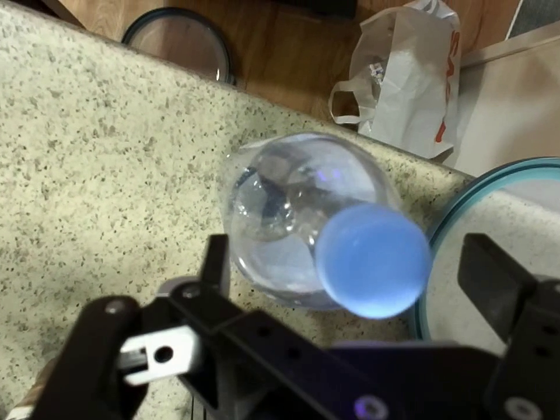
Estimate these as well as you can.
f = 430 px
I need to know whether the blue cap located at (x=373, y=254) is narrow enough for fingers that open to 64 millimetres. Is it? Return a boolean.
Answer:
True
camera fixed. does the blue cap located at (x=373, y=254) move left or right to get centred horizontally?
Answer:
Left.
